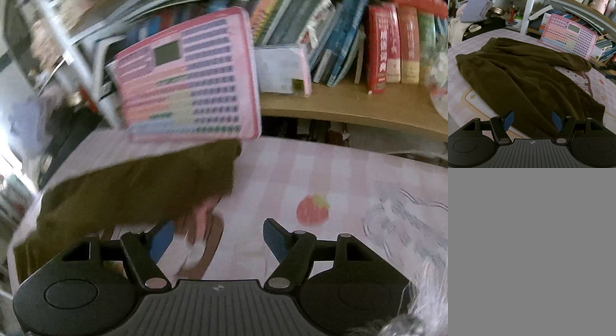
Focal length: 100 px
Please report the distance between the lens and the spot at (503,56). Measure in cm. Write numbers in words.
twenty-nine centimetres
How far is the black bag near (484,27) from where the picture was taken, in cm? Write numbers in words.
forty-nine centimetres
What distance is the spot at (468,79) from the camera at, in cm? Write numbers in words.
twenty-two centimetres
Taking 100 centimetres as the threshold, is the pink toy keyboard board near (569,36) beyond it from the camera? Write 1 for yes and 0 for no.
0
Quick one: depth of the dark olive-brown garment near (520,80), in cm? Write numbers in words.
twenty-five centimetres
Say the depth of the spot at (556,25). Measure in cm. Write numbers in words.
forty-eight centimetres
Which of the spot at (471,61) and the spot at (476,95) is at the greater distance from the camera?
the spot at (471,61)
